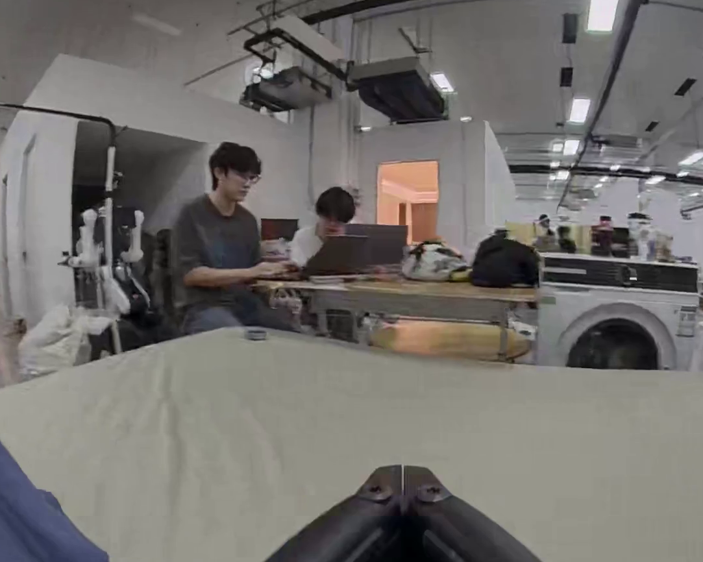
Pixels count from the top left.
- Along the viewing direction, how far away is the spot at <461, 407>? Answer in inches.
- 24.4 in.
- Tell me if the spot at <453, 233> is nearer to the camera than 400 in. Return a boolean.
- True
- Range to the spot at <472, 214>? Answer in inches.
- 233.1 in.
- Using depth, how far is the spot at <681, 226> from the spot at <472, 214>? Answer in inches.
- 176.0 in.
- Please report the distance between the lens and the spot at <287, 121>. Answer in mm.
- 6267 mm.
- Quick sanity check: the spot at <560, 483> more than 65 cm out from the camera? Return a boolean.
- False
